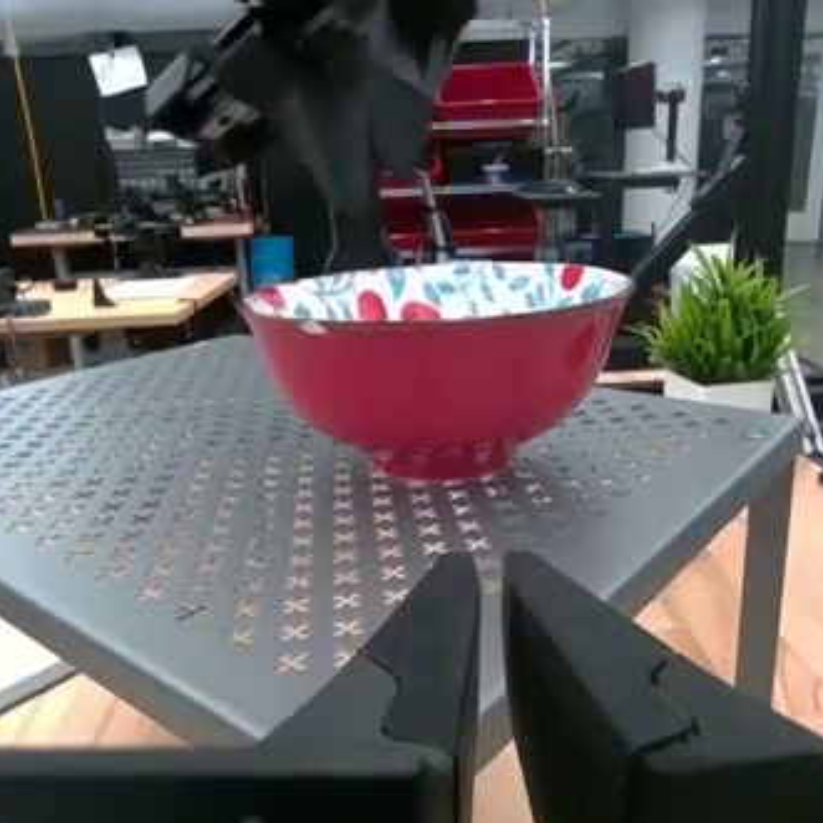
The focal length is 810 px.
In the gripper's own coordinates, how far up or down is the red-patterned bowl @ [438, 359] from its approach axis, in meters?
0.008 m up
